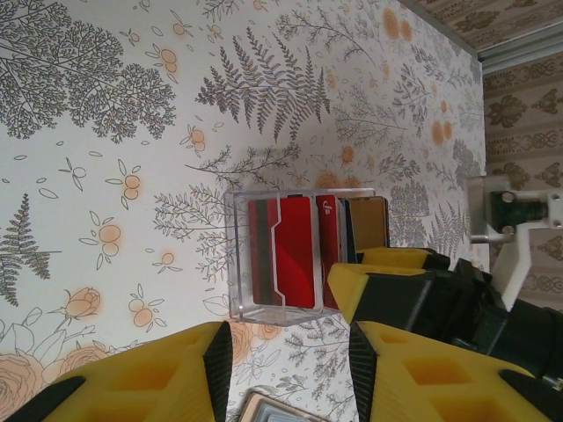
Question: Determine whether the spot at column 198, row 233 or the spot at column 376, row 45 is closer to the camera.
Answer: the spot at column 198, row 233

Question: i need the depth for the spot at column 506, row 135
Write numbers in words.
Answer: seventy-one centimetres

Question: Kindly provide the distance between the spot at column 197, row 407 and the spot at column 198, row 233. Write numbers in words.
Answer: twenty-one centimetres

